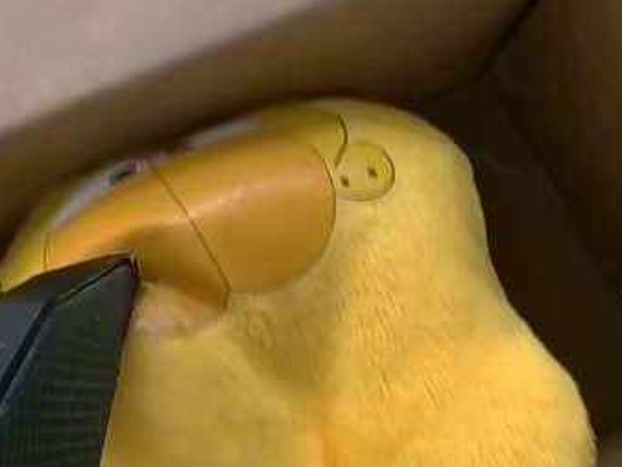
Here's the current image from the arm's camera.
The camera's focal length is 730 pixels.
What is the depth value of point (4,170), in cm? No need to be exact.
=> 11
Find the depth of point (283,275). In cm, please. No need to be exact.
=> 11
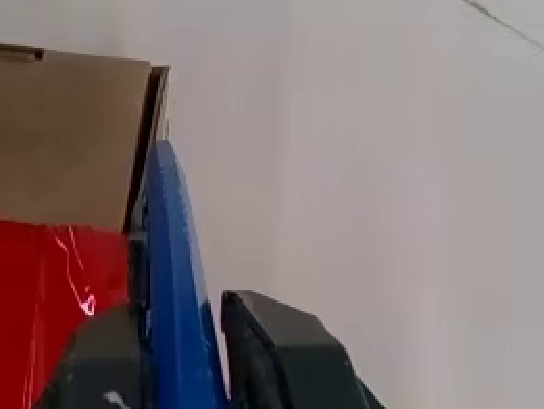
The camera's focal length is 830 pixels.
What is the depth value of point (188,309), in cm? No need to be exact.
=> 8
Find the depth of point (115,86). In cm, please. No need to be exact.
=> 18
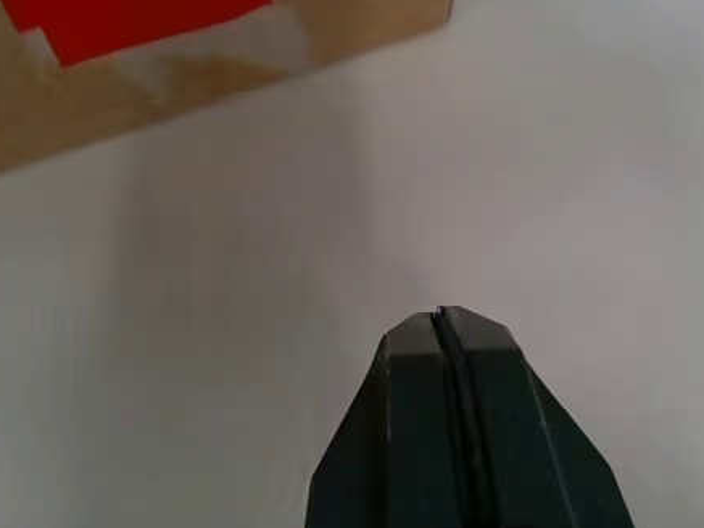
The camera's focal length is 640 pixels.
What is the depth value of point (352,198), in cm? No need to be exact.
=> 15
Find the depth of point (495,456). In cm, please. No need to be exact.
=> 6
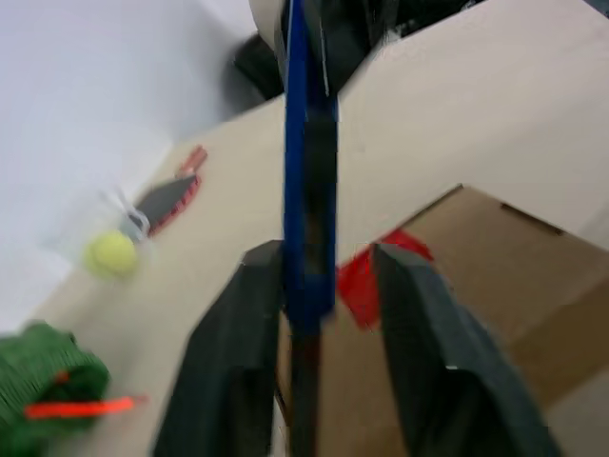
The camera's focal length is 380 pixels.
What is the depth value of point (309,265), in cm? No need to be exact.
=> 10
Find the depth of point (414,261). In cm, please. No need to be exact.
=> 9
